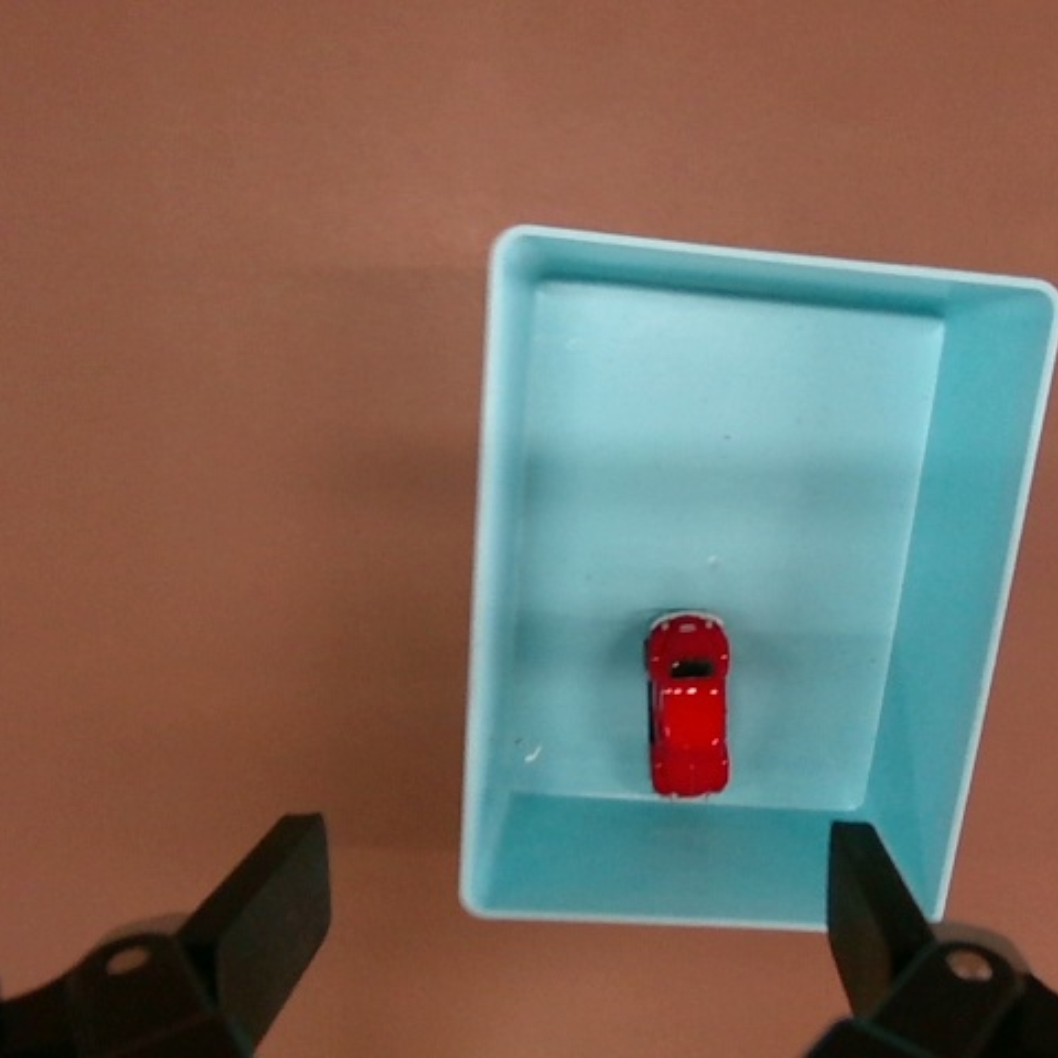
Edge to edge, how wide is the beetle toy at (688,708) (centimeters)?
Roughly 4.1 cm.
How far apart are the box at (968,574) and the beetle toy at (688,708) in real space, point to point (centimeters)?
Roughly 16.0 cm.
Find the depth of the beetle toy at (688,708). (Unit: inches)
Roughly 18.1 in.
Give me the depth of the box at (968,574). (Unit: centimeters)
Roughly 41.8 cm.
